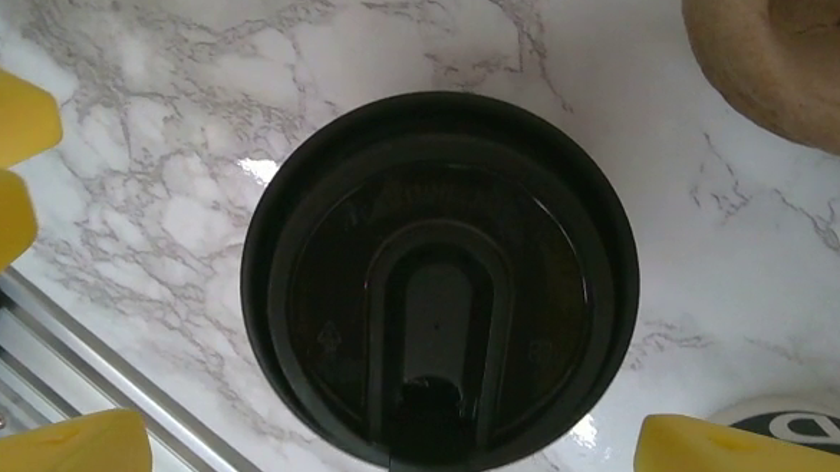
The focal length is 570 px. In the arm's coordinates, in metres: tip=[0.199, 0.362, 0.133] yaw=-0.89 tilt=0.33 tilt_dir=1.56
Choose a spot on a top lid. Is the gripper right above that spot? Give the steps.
Top lid: at (441, 263)
Going straight down, the gripper lands at: (424, 371)
Error right in the picture ≈ 0.003 m
Error up in the picture ≈ 0.022 m
Picture right, in the arm's axes = (cos(yaw), sin(yaw)) = (cos(-0.89), sin(-0.89)) = (0.629, -0.777)
Picture up, in the arm's axes = (-sin(yaw), cos(yaw)) = (0.777, 0.629)
Move = error right × picture right + error up × picture up = 0.003 × (0.629, -0.777) + 0.022 × (0.777, 0.629) = (0.019, 0.012) m
Target = tip + move = (0.199, 0.362) + (0.019, 0.012) = (0.218, 0.374) m
Length of the move = √(0.019² + 0.012²) = 0.022 m
Lined up (within 0.02 m)? 0.022 ≥ 0.02, so no
